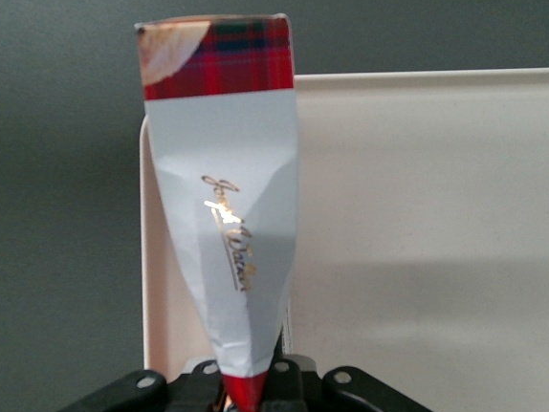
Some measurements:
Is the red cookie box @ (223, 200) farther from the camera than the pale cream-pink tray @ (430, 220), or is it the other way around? the pale cream-pink tray
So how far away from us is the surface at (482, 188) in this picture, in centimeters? approx. 22.0 cm
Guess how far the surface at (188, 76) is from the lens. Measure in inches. approx. 3.7 in
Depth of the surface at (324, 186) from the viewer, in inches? approx. 8.5 in
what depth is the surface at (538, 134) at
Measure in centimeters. approx. 22.5 cm
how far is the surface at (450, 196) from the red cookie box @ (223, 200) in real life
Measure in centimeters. approx. 16.9 cm
